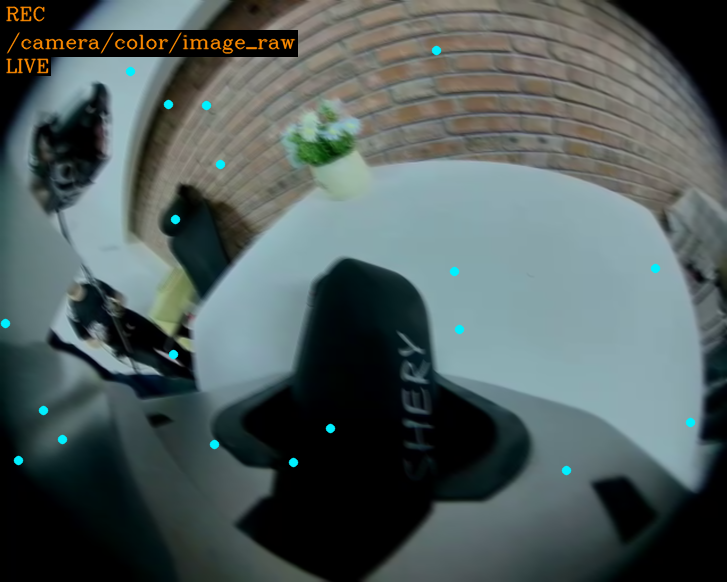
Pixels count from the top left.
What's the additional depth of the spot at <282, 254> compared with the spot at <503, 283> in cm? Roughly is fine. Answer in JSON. {"estimate_cm": 17}
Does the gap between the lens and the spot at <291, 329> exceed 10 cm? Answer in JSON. {"estimate": true}
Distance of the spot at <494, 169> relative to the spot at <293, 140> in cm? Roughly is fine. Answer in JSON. {"estimate_cm": 35}
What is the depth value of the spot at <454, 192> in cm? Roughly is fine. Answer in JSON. {"estimate_cm": 21}
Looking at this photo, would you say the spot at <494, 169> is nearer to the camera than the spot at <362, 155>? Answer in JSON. {"estimate": true}
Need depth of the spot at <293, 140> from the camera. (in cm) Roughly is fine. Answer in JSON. {"estimate_cm": 23}
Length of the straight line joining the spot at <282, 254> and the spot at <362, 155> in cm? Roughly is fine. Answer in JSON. {"estimate_cm": 43}
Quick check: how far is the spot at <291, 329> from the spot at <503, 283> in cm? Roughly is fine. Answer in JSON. {"estimate_cm": 21}
